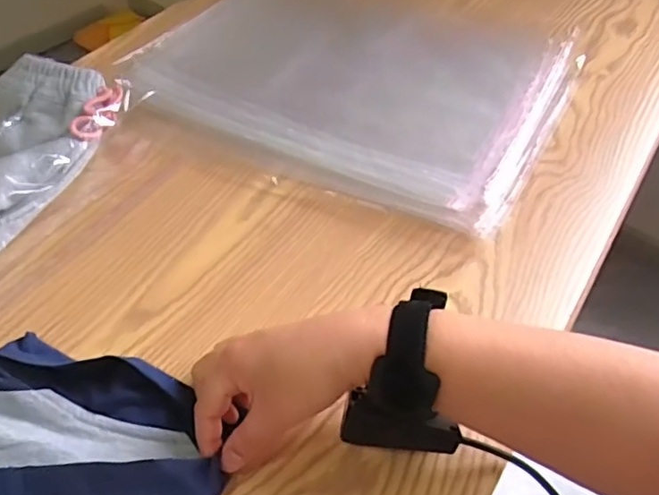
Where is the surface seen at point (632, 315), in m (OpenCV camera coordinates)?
(0.753, 0.169, 1.489)

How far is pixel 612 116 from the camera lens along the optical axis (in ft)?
2.030

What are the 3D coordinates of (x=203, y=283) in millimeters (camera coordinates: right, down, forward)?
(-101, 29, 455)

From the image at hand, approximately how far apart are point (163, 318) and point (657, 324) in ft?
4.569

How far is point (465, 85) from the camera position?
2.082 ft

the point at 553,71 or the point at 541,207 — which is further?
the point at 553,71

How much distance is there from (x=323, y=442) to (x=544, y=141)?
376 mm

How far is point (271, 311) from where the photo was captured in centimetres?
44.4

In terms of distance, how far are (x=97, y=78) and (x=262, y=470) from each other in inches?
15.71

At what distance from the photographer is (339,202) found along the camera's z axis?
51.8cm

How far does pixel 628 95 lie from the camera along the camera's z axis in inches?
25.28

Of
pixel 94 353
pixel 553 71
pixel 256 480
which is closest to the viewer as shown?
pixel 256 480

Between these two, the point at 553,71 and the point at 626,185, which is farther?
the point at 553,71

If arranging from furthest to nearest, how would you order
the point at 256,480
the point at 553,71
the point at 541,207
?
the point at 553,71 → the point at 541,207 → the point at 256,480

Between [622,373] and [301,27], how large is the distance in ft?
1.797

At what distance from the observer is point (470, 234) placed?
0.480 meters

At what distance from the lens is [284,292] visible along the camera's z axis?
17.88 inches

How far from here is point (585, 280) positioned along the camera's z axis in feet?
1.545

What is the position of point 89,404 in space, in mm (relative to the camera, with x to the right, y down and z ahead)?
(-162, 105, 378)

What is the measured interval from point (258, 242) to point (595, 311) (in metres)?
1.291

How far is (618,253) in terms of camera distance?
1.465 meters

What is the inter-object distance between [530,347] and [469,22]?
52.7 centimetres

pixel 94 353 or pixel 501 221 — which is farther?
pixel 501 221
